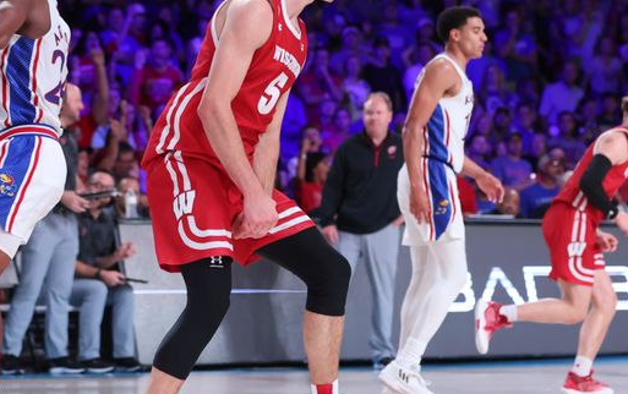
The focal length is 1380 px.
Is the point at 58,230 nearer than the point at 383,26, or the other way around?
the point at 58,230

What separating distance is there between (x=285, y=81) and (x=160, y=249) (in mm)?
725

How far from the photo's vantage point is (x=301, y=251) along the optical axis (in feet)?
15.6

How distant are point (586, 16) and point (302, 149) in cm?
709

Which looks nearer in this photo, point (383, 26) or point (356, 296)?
point (356, 296)

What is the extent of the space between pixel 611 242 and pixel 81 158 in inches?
179

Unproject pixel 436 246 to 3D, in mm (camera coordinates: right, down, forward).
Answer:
(669, 271, 7586)

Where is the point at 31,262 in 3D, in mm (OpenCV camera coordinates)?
(-2051, 475, 9965)

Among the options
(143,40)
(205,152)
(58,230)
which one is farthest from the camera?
(143,40)

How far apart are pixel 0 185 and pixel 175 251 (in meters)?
0.97

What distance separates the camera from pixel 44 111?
5284 mm

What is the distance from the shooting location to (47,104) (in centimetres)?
529

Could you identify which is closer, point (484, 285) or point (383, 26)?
point (484, 285)

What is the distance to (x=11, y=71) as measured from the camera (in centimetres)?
524

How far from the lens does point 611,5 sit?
19.7 meters

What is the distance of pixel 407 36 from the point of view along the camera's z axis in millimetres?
17083

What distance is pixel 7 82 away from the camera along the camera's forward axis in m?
5.23

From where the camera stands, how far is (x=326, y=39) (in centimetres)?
1639

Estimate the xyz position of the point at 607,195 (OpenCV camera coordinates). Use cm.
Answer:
(179, -1, 849)

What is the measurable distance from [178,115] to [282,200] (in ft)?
1.57

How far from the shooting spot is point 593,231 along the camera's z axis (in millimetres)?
8498

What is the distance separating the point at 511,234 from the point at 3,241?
6.80 m

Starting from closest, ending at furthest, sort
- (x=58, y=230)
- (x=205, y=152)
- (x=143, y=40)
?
(x=205, y=152) < (x=58, y=230) < (x=143, y=40)
